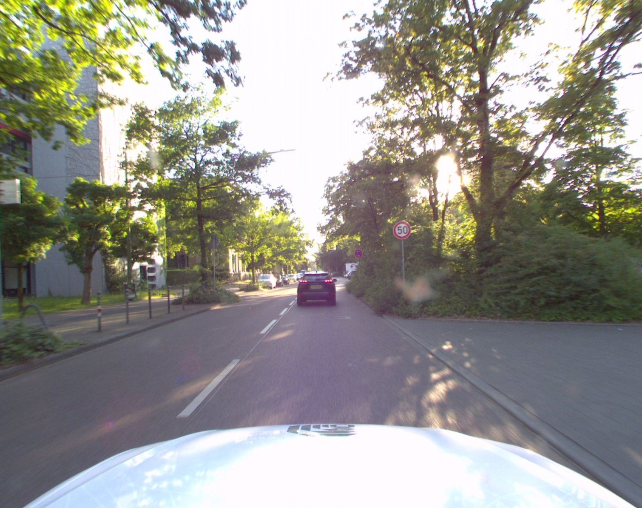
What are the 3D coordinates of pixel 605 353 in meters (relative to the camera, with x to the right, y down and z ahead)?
(4.55, 1.58, 6.62)

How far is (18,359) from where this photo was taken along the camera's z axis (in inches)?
276

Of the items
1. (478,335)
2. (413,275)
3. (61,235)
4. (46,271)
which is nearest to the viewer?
(478,335)

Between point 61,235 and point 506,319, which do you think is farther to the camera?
point 61,235

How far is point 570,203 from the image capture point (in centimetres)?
2354

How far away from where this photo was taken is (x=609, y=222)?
26.6 meters

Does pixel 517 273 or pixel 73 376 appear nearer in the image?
pixel 73 376

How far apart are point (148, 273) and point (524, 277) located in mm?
34176

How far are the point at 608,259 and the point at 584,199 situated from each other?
15.1m

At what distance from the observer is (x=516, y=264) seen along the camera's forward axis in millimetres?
11275

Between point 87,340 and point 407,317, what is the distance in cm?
866

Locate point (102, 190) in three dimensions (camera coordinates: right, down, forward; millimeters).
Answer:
(-11491, -3235, 21595)

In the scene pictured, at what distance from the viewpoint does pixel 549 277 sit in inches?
419

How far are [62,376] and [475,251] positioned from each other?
465 inches

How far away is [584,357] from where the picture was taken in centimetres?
643

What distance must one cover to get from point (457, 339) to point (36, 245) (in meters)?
17.1

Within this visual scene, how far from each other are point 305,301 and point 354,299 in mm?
5081

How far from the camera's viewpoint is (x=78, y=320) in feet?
46.1

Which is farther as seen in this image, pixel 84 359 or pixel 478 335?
pixel 478 335

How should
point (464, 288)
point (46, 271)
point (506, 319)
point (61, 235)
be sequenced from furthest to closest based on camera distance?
point (46, 271) → point (61, 235) → point (464, 288) → point (506, 319)

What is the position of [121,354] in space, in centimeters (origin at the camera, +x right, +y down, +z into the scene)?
(-395, 196, 801)

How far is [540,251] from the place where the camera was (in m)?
11.1

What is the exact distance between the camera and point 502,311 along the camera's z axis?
1112 centimetres
